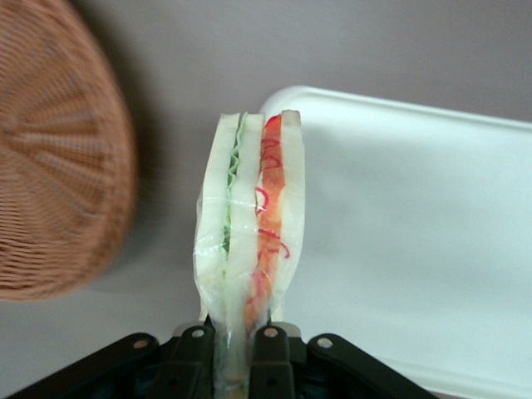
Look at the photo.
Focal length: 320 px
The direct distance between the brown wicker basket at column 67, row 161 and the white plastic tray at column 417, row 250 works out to 12.5 in.
